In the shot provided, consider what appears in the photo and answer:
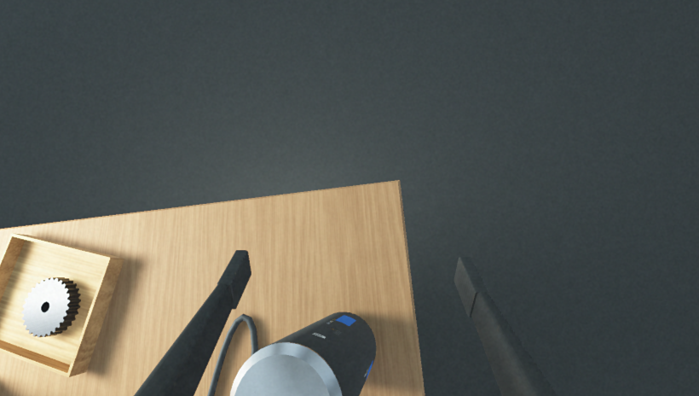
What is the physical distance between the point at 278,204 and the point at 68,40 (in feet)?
7.513

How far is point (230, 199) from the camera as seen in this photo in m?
1.349

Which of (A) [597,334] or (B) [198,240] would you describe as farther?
(A) [597,334]

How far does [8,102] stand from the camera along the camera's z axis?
1.748 m

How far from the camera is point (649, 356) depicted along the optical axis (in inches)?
37.76

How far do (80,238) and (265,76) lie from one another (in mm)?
1283

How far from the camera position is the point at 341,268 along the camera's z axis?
0.910 ft

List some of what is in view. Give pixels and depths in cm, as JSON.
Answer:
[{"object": "gear", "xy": [51, 306], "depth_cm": 30.7}, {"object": "tray", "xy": [24, 276], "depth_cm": 33.5}, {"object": "can", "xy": [311, 363], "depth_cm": 13.7}]

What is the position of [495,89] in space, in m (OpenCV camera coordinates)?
(0.572, -0.426, 1.241)

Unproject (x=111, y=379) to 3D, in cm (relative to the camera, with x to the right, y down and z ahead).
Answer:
(-22.0, 16.7, 29.4)

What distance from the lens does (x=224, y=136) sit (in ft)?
4.688

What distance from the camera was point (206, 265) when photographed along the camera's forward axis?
0.990 feet

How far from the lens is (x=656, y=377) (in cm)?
94.5

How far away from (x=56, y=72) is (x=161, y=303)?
2172 millimetres

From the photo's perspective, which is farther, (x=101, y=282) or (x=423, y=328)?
(x=423, y=328)

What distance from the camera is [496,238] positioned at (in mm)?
1116

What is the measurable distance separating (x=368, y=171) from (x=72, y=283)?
1.026 meters

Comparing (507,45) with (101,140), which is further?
(101,140)
